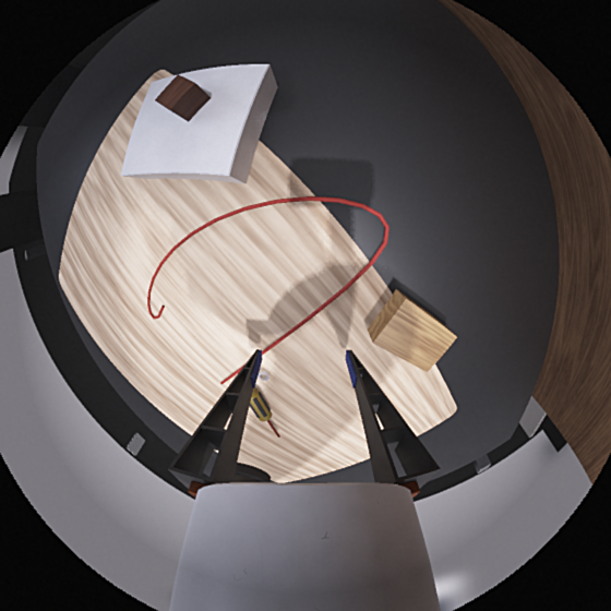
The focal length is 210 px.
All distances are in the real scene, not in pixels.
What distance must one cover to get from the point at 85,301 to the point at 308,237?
29.7 cm

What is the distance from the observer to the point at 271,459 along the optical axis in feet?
0.815

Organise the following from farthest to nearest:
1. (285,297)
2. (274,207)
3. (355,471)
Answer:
(355,471) > (285,297) > (274,207)

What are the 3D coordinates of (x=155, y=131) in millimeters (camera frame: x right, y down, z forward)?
(-100, -116, 80)

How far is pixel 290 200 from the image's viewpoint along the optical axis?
0.124 meters

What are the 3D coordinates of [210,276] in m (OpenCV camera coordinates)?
(-0.073, -0.022, 0.150)

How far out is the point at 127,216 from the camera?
0.430ft

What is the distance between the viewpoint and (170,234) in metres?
0.138

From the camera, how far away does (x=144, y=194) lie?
124mm

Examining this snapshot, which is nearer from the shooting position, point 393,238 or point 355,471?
point 393,238

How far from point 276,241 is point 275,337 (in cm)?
7.5

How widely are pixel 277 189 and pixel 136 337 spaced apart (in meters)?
0.210

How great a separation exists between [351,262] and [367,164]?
0.230 ft

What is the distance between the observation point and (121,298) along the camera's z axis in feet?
0.534

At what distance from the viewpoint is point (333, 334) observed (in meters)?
0.162

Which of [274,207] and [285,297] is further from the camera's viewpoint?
[285,297]

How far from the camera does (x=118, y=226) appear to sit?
0.441 feet
